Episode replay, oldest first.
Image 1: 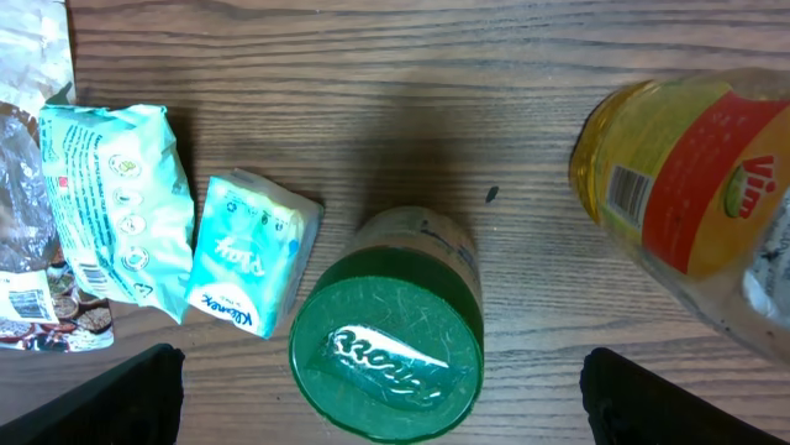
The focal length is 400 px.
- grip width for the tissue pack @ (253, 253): 5 cm
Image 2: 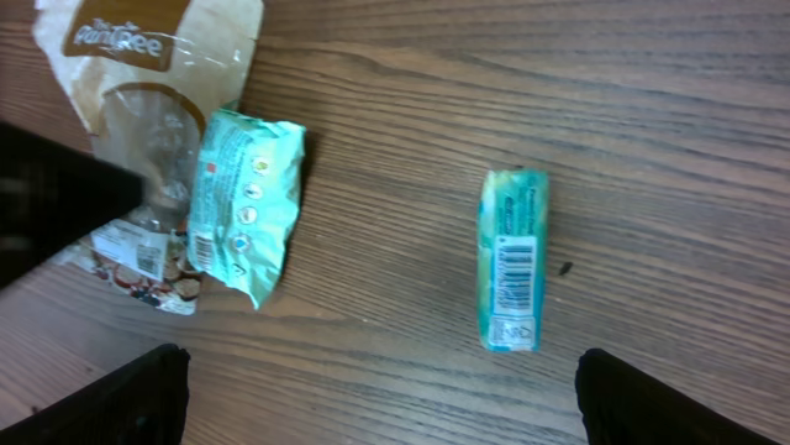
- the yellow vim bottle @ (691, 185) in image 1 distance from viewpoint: 9 cm
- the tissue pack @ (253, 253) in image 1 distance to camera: 19 cm
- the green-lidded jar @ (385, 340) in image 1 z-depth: 13 cm
